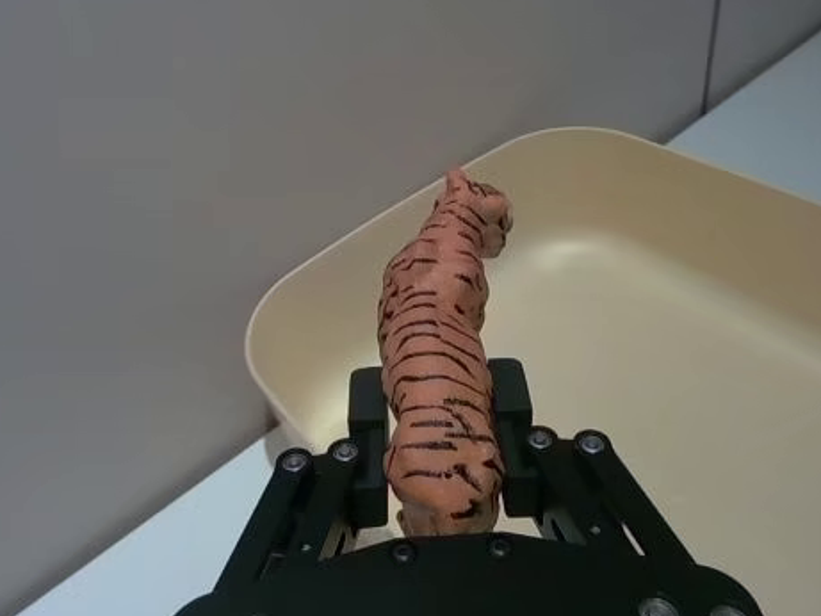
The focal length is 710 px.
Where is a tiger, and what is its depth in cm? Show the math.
Position in the image: (442, 456)
Opposite edges: (380, 350), (485, 354)
Size in pixels = √((485 - 380)² + (354 - 350)²) = 105 px
True size ≈ 2.3 cm
Depth = focal length × true size / size in pixels = 710 × 2.3 / 105 = 15.6 cm
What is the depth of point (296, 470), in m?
0.15
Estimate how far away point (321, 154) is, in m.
0.32
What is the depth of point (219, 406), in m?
0.34
